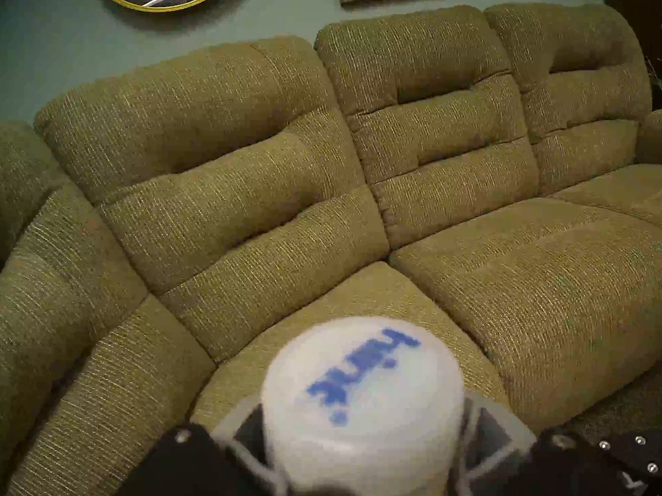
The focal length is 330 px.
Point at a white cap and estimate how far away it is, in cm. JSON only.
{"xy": [361, 397], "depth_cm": 7.9}
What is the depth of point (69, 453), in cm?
37.1
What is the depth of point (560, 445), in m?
0.07
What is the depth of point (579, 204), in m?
0.92
